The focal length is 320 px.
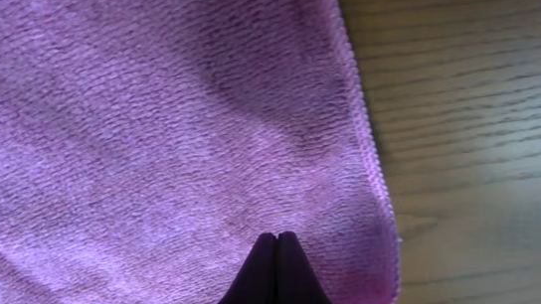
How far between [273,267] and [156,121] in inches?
2.64

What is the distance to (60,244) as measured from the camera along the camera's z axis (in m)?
0.131

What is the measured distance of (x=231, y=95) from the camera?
0.113 meters

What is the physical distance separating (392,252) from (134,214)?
117mm

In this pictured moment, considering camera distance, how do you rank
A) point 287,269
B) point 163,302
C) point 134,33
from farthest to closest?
point 163,302 → point 134,33 → point 287,269

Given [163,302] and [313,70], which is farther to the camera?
[163,302]

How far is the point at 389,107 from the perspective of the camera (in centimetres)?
12.7

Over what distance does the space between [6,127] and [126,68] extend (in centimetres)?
4.4

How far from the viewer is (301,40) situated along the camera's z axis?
0.351 feet

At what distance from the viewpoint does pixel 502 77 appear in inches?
5.04

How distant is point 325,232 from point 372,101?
0.061 meters

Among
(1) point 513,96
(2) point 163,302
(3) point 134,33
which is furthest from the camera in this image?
(2) point 163,302

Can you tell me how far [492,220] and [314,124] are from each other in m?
0.122

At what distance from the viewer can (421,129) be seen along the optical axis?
13.5 cm

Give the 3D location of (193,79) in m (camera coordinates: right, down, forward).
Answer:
(-0.026, -0.024, 0.108)

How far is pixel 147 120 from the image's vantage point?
0.112m

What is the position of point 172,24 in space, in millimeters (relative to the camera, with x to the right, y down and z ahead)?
(-30, -40, 99)

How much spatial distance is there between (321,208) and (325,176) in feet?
0.052

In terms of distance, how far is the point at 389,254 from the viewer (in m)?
0.155

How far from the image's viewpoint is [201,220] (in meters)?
0.135

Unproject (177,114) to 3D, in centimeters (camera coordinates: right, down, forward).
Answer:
(-3.2, -1.3, 11.3)

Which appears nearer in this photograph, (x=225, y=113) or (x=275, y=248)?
(x=275, y=248)

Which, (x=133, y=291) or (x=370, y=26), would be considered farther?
(x=133, y=291)
